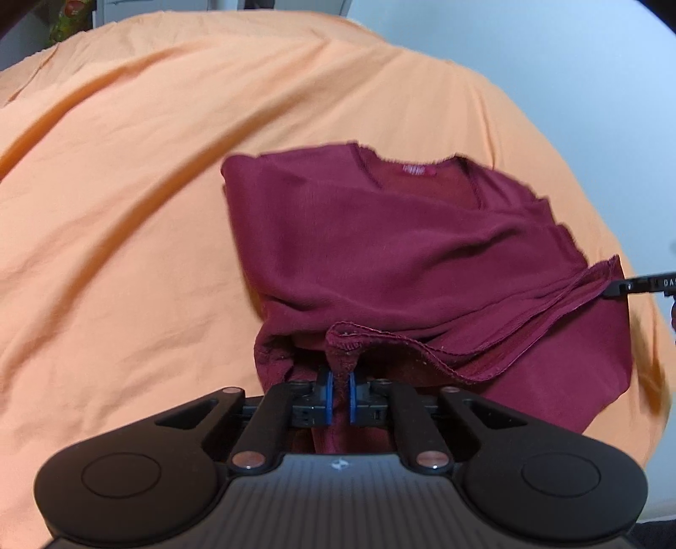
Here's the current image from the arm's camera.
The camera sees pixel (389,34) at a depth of 1.76 metres.
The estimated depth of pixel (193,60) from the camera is 0.32 metres.
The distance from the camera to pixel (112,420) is 0.13 metres.
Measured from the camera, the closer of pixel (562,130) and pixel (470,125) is pixel (470,125).
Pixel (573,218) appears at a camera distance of 0.41 metres.
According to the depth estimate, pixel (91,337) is 0.15 metres from the camera.
